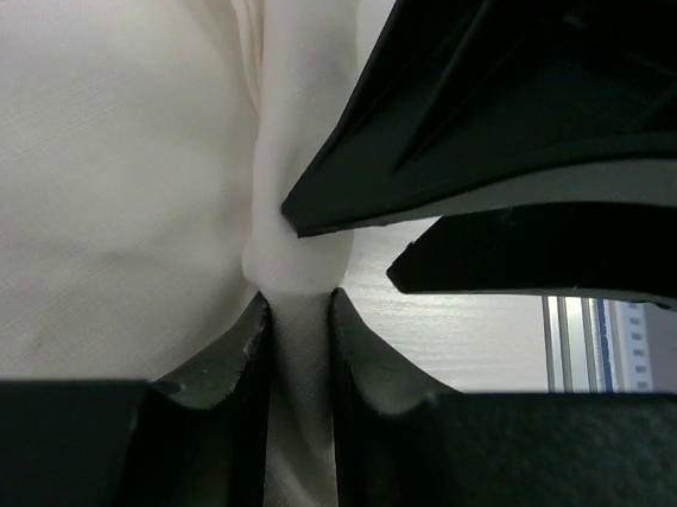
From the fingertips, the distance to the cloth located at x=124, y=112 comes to 8 cm.
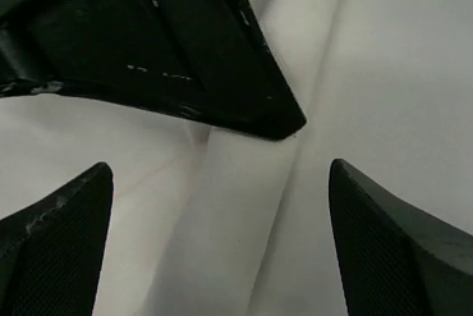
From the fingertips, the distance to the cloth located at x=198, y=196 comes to 3 cm.
